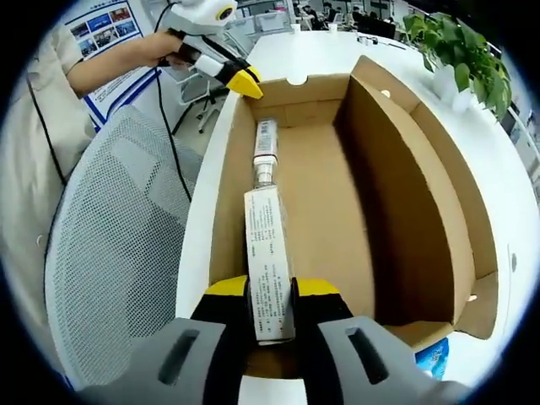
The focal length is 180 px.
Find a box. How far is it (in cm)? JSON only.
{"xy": [265, 223], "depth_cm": 12.9}
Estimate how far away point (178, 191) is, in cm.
25.6
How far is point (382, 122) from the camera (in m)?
0.140
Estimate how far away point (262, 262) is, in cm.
11.4
